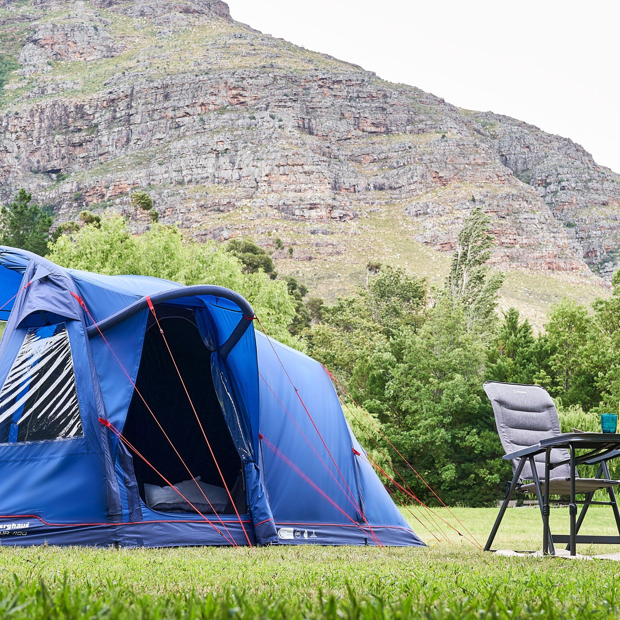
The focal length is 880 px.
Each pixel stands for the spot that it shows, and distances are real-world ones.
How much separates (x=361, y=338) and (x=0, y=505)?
109 ft

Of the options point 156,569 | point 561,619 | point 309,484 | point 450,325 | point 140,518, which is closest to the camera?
point 561,619

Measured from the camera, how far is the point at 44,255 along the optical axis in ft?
105

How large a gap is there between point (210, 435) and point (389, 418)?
35.2ft

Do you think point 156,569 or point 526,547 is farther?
point 526,547

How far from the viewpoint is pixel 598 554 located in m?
6.02

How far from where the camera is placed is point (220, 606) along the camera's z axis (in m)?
2.28

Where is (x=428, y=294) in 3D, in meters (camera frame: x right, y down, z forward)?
(7.90, -1.05, 59.35)

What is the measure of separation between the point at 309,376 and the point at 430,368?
11.1 metres

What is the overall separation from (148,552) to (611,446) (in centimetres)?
285

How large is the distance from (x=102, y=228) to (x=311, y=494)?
2044 centimetres

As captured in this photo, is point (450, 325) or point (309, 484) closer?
point (309, 484)

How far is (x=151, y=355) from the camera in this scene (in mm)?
7398

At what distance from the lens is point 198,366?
7.39 m

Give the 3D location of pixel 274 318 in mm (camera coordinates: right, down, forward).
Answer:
(-1110, 262, 26964)

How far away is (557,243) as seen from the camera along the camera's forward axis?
80.3 meters

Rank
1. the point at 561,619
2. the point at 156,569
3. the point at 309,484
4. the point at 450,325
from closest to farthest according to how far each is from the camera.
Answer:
the point at 561,619 < the point at 156,569 < the point at 309,484 < the point at 450,325

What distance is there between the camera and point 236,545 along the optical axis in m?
5.99

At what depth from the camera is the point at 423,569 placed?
4033 mm

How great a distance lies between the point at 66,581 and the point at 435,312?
2127 centimetres

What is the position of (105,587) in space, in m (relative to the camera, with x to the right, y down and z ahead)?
(-0.67, 0.90, 2.83)

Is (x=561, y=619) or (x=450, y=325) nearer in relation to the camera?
(x=561, y=619)

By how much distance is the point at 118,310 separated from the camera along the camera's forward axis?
240 inches
